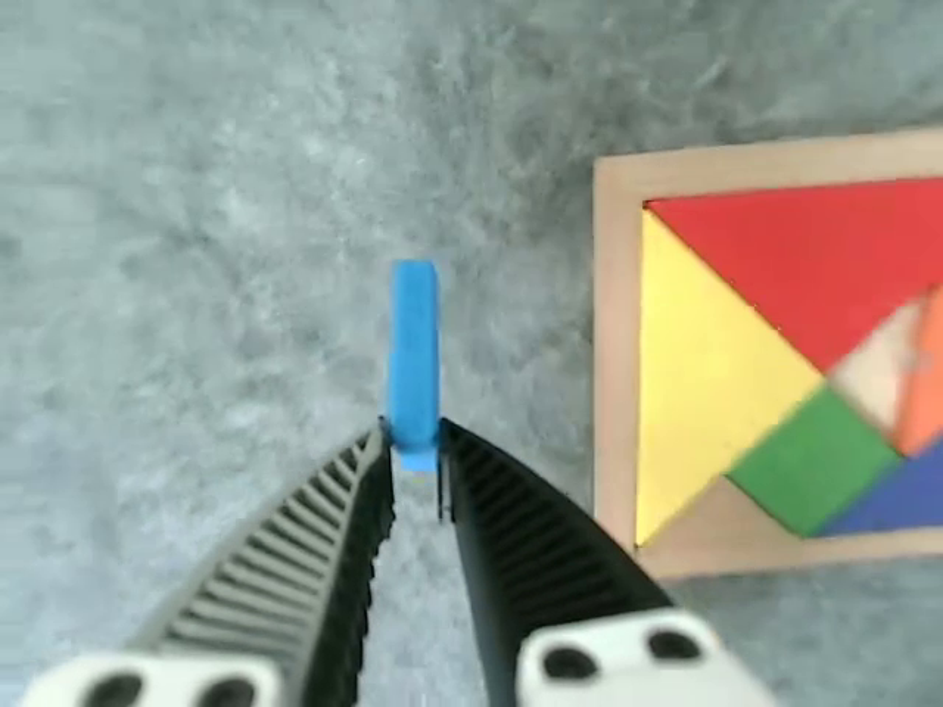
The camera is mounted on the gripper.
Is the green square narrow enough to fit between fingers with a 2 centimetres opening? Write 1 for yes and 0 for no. 0
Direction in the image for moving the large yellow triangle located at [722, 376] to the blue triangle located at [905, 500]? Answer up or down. Down.
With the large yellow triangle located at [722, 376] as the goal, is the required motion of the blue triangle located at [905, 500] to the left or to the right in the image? Left.
